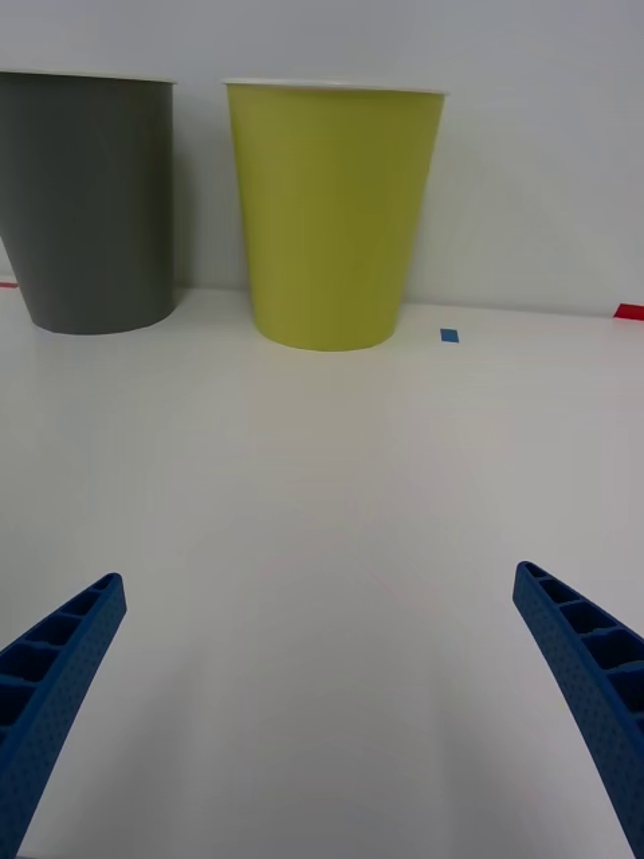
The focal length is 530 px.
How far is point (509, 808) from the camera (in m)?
0.194
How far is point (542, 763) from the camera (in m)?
0.209
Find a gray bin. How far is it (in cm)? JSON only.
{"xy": [86, 192], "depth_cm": 47.6}
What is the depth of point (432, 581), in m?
0.287
